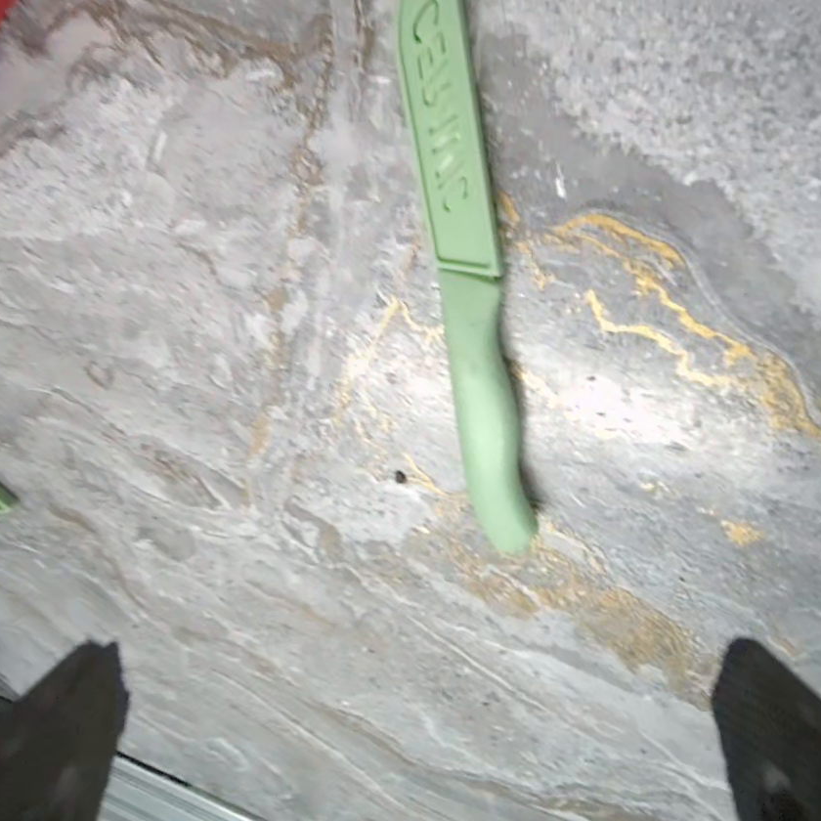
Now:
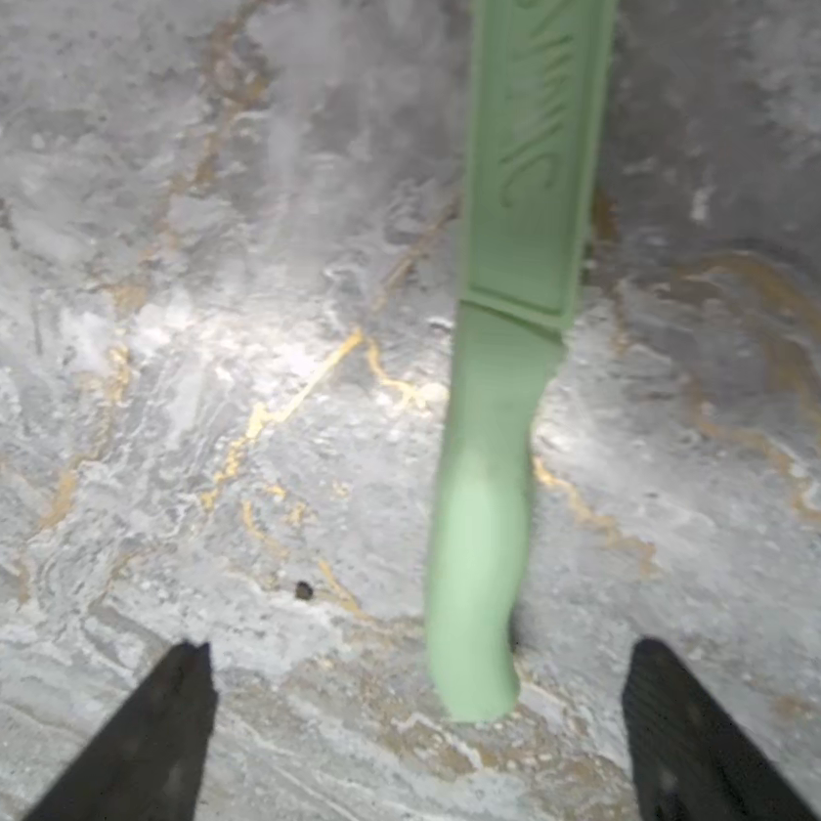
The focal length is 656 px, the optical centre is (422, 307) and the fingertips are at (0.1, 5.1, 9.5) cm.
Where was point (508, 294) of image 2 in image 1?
[460, 260]
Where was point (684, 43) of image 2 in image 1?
[522, 101]
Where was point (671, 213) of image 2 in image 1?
[546, 196]
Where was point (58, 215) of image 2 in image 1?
[236, 262]
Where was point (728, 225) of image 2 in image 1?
[579, 195]
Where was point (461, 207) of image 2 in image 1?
[425, 216]
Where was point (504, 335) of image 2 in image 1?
[463, 284]
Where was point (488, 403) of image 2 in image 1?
[461, 325]
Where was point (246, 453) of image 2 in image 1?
[350, 387]
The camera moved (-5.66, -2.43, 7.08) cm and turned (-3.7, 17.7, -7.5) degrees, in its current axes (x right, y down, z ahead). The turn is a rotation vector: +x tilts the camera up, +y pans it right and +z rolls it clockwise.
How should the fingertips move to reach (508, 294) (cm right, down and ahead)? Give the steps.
In image 1: (460, 260)
Lens distortion: small
Without the rotation = (460, 260) rotated by (3.7, -17.7, 7.5) degrees = (263, 207)
Shift in x = 263 - 508 = -245 px
Pixels from centre = 263 - 422 = -159 px
Depth = (focal length * move right - pixels from centre * move ahead) / shift = (656 * (-5.66) - (-159) * 7.08) / (-245) = (-3712.96 - (-1125.72)) / (-245) = -2587.24 / (-245) = 10.6 cm
Right of the camera = (x - centre x) * depth / focal length = (508 - 422) * 10.6 / 656 = 1.4 cm
Down from the camera = (y - centre y) * depth / focal length = (294 - 307) * 10.6 / 656 = -0.2 cm
From the fingertips = (right, down, depth) - fingertips = (1.4, -0.2, 10.6) - (0.1, 5.1, 9.5) = (1.3, -5.3, 1.1) cm
Between the fingers? no
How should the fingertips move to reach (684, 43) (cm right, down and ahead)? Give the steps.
In image 1: (522, 101)
Lens distortion: small
Without the rotation = (522, 101) rotated by (3.7, -17.7, 7.5) degrees = (348, 56)
Shift in x = 348 - 684 = -336 px
Pixels from centre = 348 - 422 = -74 px
Depth = (focal length * move right - pixels from centre * move ahead) / shift = (656 * (-5.66) - (-74) * 7.08) / (-336) = (-3712.96 - (-523.92)) / (-336) = -3189.04 / (-336) = 9.5 cm
Right of the camera: about 3.8 cm
Down from the camera: about -3.6 cm
From the fingertips = (right, down, depth) - fingertips = (3.8, -3.6, 9.5) - (0.1, 5.1, 9.5) = (3.7, -8.7, 0.0) cm
Between the fingers? no
